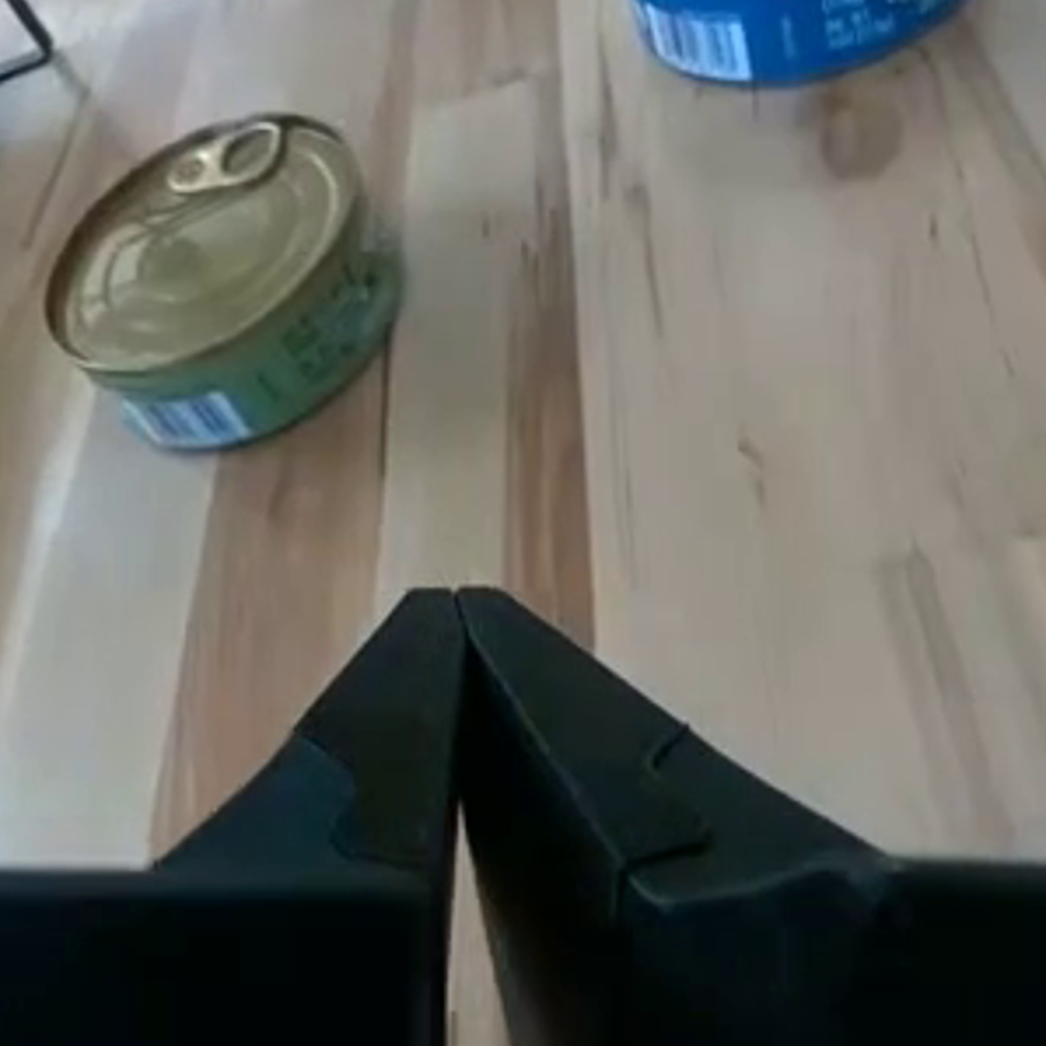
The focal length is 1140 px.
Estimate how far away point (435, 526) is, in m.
0.233
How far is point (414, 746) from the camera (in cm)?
7.2
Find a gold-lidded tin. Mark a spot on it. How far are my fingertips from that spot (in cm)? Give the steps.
Where the fingertips would meet: at (466, 646), depth ~ 11.0 cm
Gold-lidded tin: at (215, 281), depth ~ 25.4 cm
Ahead = object depth - fingertip depth = 25.4 - 11.0 = 14.4 cm
Right of the fingertips ~ -4.3 cm
Down from the fingertips ~ -5.6 cm
Total distance = sqrt(ahead**2 + right**2 + down**2) = sqrt(14.4**2 + (-4.3)**2 + (-5.6)**2) = 16.0 cm
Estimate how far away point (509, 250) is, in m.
0.274
